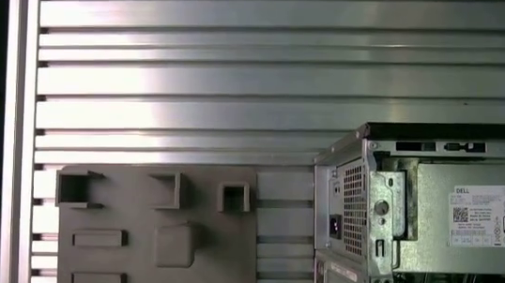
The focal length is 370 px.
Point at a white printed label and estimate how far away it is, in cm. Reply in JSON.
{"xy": [488, 214], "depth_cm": 25.5}
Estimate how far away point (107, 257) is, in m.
0.408
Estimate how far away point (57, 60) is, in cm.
43.1
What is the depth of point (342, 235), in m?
0.342
